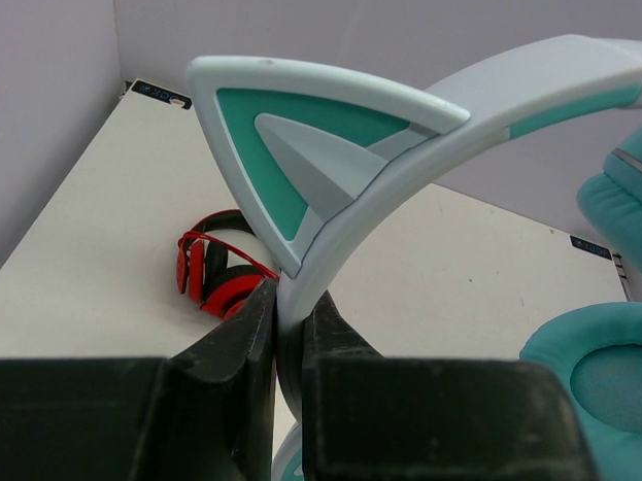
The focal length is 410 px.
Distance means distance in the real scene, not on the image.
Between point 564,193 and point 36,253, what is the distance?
0.958 meters

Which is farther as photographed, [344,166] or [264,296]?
[264,296]

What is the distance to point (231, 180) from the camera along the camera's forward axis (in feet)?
0.282

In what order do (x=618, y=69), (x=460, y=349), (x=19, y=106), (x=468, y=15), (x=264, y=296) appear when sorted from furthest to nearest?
(x=460, y=349) → (x=468, y=15) → (x=19, y=106) → (x=264, y=296) → (x=618, y=69)

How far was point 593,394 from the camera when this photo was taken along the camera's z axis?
15.7 centimetres

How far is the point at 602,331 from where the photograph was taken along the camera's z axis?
0.544 feet

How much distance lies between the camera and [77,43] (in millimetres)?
582

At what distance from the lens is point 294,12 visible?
2.092 feet

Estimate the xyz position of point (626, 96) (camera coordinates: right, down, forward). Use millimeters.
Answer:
(54, -26, 73)

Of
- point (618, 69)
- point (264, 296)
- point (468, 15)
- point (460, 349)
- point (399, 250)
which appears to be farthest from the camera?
point (399, 250)

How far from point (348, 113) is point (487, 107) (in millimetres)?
26

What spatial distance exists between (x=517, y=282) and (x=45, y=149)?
0.848 meters

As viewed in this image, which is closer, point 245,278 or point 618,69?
point 618,69

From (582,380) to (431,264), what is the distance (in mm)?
595

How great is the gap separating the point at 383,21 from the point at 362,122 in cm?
64.2

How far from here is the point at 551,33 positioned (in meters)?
0.613

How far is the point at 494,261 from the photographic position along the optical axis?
0.807 m

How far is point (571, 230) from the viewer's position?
93.4 centimetres

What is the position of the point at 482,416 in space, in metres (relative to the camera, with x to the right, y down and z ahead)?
(0.013, 0.014, 0.033)

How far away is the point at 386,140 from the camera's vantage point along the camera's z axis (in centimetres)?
8.1

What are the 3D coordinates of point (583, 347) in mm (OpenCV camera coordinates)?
(109, 44, 168)

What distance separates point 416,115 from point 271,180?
0.032m

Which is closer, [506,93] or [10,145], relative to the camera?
[506,93]
